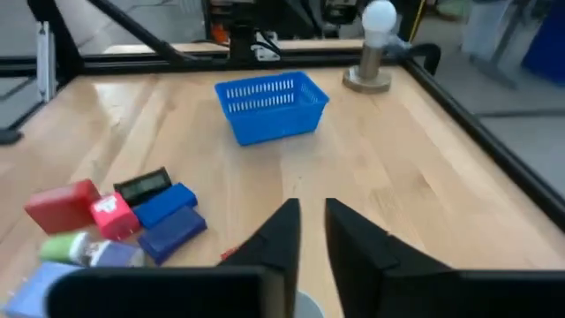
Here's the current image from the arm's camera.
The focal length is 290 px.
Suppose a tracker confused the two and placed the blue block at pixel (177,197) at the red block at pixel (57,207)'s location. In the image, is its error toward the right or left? Left.
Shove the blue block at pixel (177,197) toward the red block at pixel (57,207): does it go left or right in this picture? Left.
